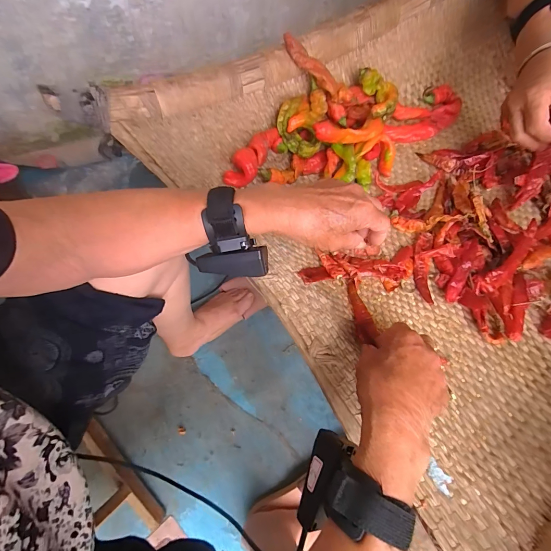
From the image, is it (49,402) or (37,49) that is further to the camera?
(37,49)

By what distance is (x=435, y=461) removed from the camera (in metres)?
0.307

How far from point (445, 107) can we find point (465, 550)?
56.3 cm

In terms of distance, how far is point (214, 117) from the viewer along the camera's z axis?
41.4 centimetres

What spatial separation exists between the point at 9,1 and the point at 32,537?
2.536 ft

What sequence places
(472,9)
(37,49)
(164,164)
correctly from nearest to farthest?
1. (164,164)
2. (472,9)
3. (37,49)

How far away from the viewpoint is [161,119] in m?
0.387

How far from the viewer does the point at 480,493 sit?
296 mm

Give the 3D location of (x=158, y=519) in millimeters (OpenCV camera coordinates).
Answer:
(-217, 452, 579)

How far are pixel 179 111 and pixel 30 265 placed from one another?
26.3cm

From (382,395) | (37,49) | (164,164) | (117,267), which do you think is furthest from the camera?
(37,49)

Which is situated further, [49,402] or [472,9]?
[472,9]

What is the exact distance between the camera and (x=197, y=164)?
1.322ft

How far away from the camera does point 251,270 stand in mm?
316

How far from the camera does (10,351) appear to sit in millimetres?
304

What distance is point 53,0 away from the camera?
1.845 ft

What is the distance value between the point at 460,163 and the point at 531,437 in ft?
1.161

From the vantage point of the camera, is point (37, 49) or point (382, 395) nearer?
point (382, 395)

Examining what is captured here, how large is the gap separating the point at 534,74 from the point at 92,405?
64.5 centimetres

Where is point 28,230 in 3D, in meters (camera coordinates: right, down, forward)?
(-0.178, -0.033, 0.226)

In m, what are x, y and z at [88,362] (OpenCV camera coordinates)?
(-0.209, 0.097, 0.351)

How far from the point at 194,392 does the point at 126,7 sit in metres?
0.804

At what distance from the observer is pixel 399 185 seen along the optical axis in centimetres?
45.1
